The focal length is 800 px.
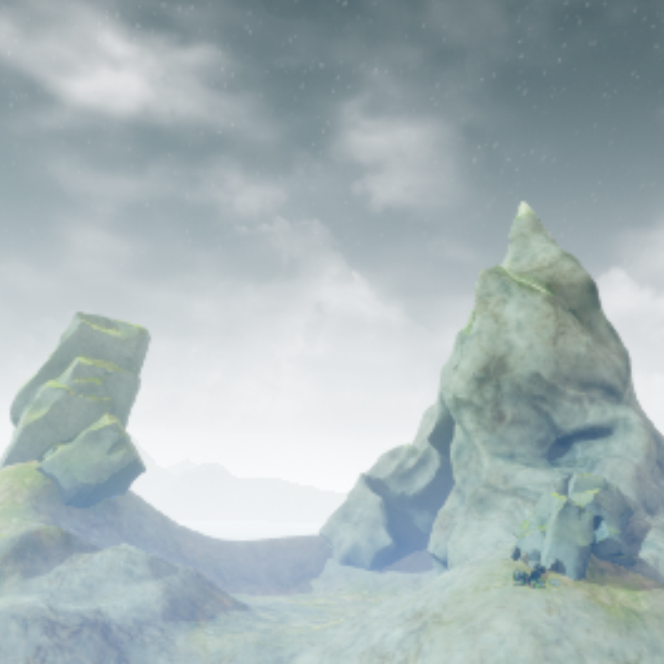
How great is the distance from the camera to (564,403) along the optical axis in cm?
5316

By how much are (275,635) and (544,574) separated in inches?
606

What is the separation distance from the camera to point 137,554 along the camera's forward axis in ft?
166

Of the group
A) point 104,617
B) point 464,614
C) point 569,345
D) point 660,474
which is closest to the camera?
point 464,614

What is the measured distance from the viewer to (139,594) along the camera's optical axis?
155 ft

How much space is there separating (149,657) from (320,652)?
28.7 ft

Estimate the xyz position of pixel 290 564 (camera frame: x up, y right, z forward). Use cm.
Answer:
(-2029, -304, 6988)

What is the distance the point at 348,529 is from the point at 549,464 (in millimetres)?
22552

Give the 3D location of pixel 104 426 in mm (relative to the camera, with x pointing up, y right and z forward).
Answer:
(-7933, -17862, 68816)

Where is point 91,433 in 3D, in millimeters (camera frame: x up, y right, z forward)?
(-8495, -18755, 68477)

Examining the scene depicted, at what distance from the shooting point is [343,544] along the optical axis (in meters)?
67.7

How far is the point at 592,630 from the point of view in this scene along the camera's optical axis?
118ft

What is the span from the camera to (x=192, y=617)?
47.0 meters

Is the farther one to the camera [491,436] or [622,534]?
[491,436]

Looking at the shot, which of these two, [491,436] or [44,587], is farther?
[491,436]

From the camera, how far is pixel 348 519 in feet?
228

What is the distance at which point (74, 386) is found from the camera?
71.7 metres

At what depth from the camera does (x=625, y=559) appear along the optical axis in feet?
139

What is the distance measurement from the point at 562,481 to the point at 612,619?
39.3ft

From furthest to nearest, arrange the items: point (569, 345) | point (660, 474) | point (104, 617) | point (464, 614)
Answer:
1. point (569, 345)
2. point (660, 474)
3. point (104, 617)
4. point (464, 614)

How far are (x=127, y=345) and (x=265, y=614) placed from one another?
31.8 meters

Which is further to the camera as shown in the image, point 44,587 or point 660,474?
point 660,474

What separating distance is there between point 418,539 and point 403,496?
4.16 metres
